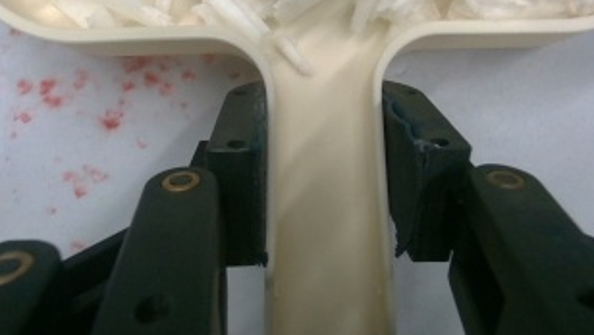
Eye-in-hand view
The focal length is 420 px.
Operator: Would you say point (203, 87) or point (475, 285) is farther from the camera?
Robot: point (203, 87)
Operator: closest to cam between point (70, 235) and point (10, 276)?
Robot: point (10, 276)
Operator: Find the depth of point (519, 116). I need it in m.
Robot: ~0.112 meters
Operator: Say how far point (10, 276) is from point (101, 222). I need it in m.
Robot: ~0.067 meters
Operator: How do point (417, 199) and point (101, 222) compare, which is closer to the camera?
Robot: point (417, 199)
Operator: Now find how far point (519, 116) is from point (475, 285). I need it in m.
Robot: ~0.063 meters
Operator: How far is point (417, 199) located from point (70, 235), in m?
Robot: ~0.095 meters
